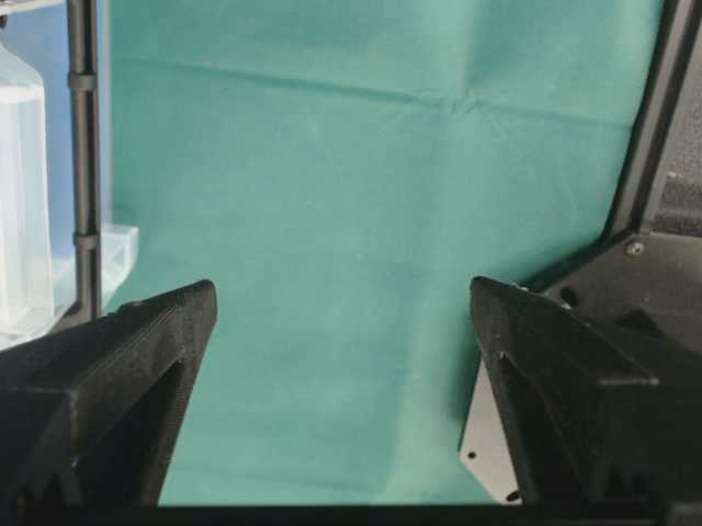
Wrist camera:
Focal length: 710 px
> Which one is farther, camera-wise: pixel (556, 69) or pixel (271, 381)? Reply in plain English.
Pixel (271, 381) sits farther back.
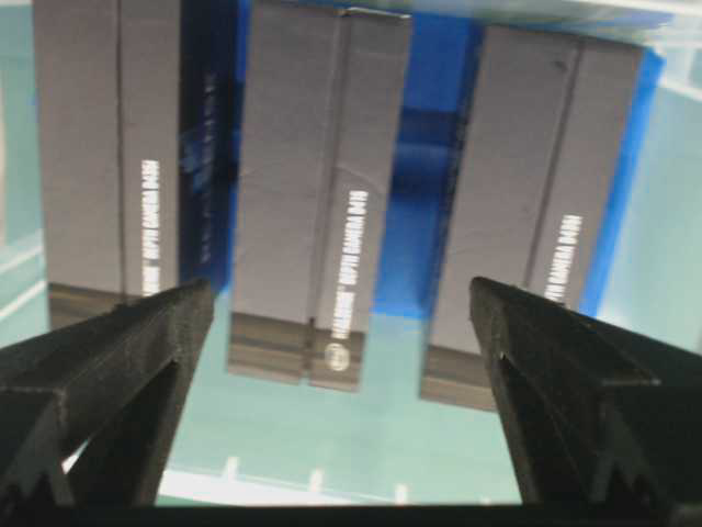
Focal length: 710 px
> Which one is farther, camera-wise: pixel (231, 352) or pixel (117, 503)? Reply in plain English.
Pixel (231, 352) sits farther back.
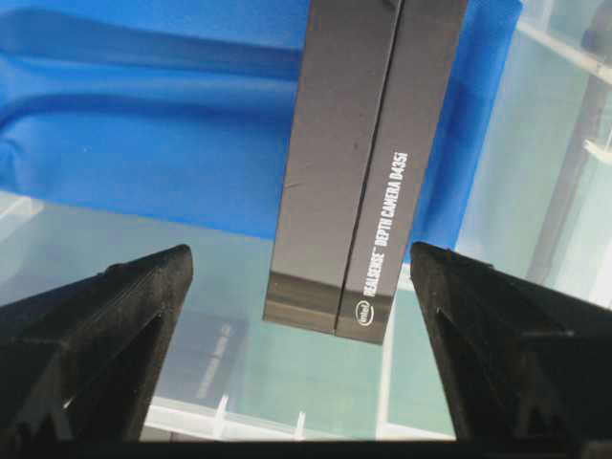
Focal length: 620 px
> Which one is farther, camera-wise: pixel (442, 280) or pixel (507, 214)? Reply in plain English.
Pixel (507, 214) sits farther back.
